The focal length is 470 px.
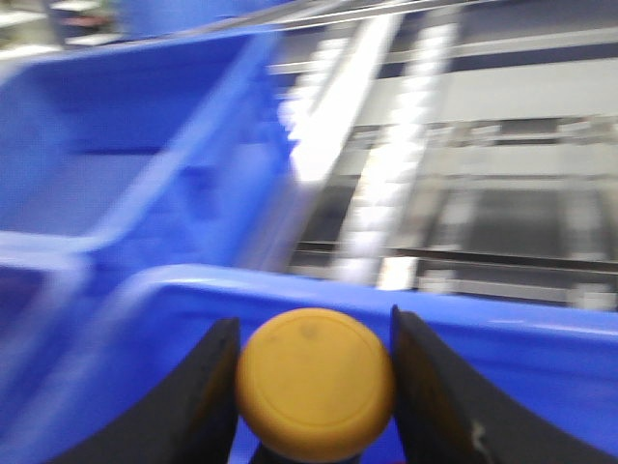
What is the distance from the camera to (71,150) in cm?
76.8

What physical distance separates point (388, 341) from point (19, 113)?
26.79 inches

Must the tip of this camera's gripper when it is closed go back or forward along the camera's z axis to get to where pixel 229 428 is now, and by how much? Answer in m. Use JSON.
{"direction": "back", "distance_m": 0.018}

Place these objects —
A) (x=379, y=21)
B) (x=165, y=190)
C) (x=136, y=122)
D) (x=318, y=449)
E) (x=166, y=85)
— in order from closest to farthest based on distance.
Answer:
(x=318, y=449), (x=165, y=190), (x=166, y=85), (x=136, y=122), (x=379, y=21)

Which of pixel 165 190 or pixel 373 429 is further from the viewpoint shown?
pixel 165 190

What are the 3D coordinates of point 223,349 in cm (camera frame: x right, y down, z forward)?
(-1.7, 2.6, 9.6)

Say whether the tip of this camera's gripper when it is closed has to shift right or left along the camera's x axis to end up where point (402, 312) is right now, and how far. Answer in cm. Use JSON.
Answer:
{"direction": "right", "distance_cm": 2.0}

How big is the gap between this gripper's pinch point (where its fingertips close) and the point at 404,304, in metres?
0.13

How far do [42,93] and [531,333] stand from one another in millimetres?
730

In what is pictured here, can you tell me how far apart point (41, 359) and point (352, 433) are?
0.874ft

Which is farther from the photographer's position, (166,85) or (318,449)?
(166,85)

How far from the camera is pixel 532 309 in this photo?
21.6 cm

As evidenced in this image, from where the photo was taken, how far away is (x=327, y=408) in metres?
0.10

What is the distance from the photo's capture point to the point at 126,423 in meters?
0.07

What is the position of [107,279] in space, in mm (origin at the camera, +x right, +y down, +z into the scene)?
(-144, 43, 346)

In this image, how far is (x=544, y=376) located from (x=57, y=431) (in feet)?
0.80

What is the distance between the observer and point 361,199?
1.745ft

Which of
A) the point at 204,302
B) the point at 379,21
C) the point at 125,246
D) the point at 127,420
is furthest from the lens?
the point at 379,21

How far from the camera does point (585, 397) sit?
9.28 inches

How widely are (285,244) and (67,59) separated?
0.41 m

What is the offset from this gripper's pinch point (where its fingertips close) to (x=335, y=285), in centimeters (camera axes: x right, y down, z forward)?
(1.3, 0.2, 13.6)

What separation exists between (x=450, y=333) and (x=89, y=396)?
0.19 meters

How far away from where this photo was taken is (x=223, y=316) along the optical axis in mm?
293

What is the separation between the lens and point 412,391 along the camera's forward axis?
95mm

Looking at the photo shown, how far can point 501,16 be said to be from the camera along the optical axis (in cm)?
77.3

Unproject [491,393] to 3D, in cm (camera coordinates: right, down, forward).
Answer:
(3.0, 2.8, 7.8)

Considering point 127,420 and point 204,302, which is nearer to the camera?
point 127,420
